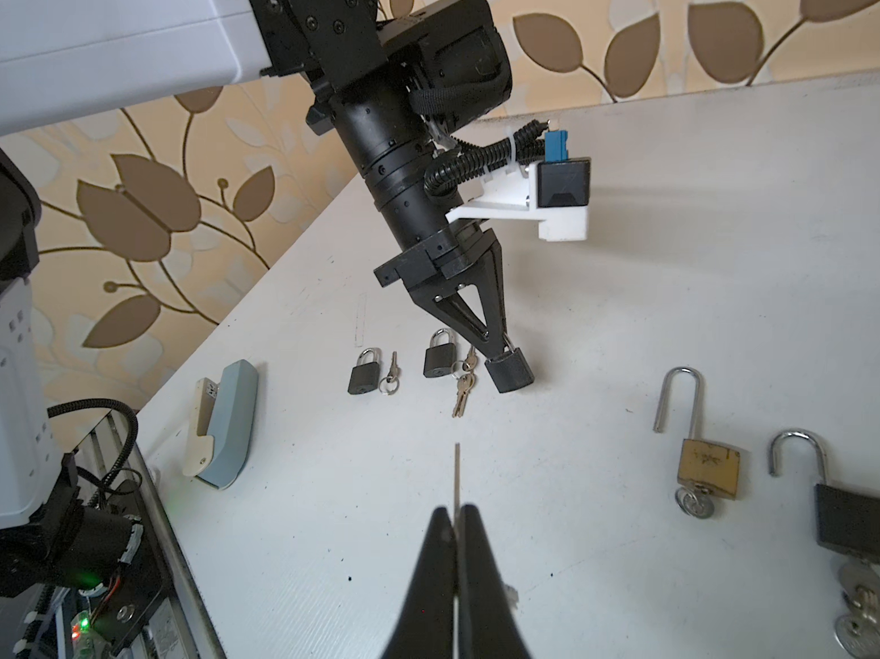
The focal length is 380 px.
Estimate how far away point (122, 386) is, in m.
0.635
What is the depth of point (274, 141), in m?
0.737
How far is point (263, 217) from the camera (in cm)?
74.8
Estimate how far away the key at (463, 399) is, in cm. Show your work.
True size ≈ 3.8 cm
Edge pixels: (460, 416), (468, 373)
Apparent size = √((468 − 460)² + (416 − 373)²) = 44 px
Depth = focal length × true size ÷ apparent size = 380 × 3.8 ÷ 44 = 32.8 cm
